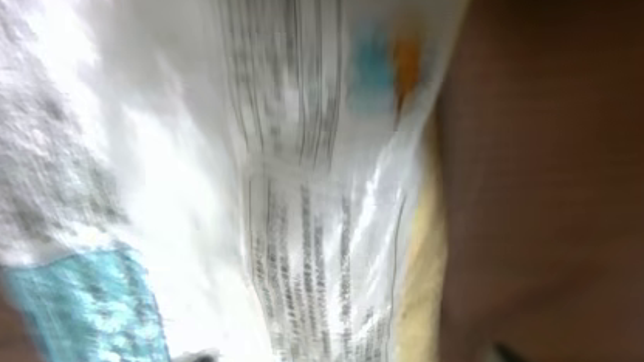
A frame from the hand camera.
Of point x=590, y=259 and point x=633, y=93, the more remote from the camera is point x=590, y=259.
The camera is separated from point x=556, y=48 by 13.2 cm.
From the lens, point x=226, y=361 is about 18.1 cm away.
Measured from the camera, point x=522, y=149 is 14.8 cm away.
